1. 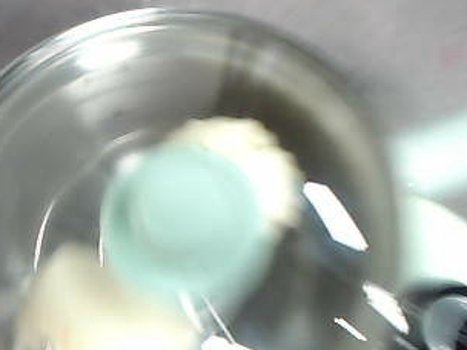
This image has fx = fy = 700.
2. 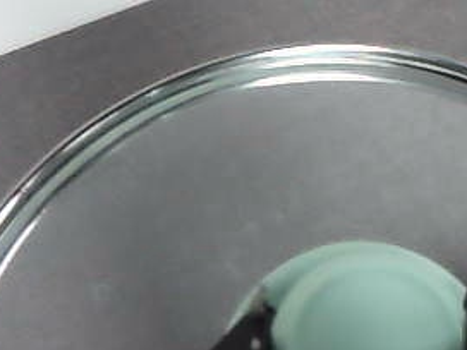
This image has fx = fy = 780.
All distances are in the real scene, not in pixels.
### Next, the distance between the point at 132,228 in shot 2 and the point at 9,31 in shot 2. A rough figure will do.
19 centimeters

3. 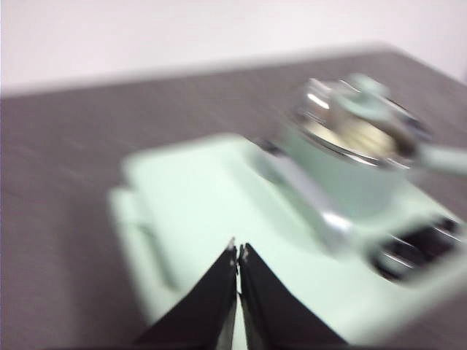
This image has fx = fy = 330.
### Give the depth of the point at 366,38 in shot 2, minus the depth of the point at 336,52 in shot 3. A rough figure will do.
-36 centimeters

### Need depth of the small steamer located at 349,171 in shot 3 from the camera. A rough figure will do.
34 centimeters

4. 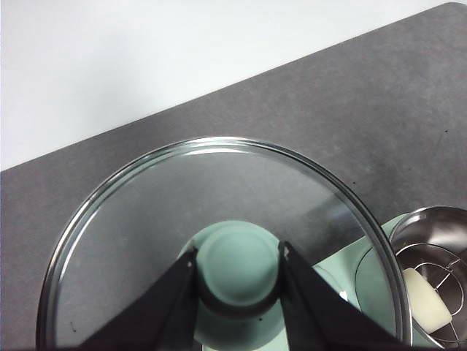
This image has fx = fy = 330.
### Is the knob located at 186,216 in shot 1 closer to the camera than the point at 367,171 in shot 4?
Yes

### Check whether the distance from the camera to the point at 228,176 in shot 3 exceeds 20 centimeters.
Yes

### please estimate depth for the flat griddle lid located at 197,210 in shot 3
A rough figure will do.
33 centimeters

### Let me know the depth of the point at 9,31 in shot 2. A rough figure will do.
58 centimeters

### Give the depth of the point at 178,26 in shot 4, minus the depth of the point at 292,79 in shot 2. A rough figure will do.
31 centimeters

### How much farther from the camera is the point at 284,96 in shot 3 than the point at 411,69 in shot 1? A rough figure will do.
31 centimeters

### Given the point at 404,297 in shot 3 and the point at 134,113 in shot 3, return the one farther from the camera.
The point at 134,113 in shot 3

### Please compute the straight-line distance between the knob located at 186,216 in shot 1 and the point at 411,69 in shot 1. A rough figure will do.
26 centimeters

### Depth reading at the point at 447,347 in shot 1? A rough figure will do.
30 centimeters

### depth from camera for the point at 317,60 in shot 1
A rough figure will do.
24 centimeters

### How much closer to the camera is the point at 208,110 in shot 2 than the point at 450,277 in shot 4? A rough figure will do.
22 centimeters

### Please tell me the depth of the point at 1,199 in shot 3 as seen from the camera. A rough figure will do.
43 centimeters

